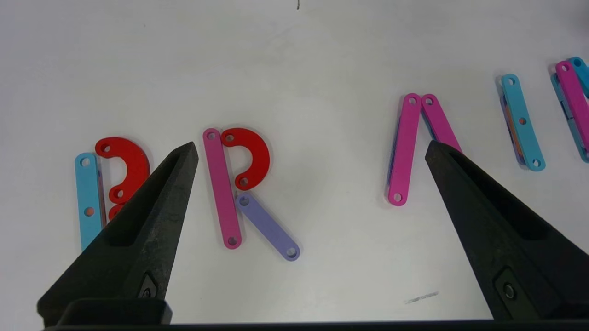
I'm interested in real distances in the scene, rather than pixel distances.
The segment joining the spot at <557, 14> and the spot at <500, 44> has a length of 10.3 cm.
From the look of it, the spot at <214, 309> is 29.1 cm from the camera.
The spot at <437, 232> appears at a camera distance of 32.1 cm.
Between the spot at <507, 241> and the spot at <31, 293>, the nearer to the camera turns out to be the spot at <507, 241>.
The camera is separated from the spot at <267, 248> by 30.7 cm.
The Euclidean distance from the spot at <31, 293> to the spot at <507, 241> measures 38.6 cm.
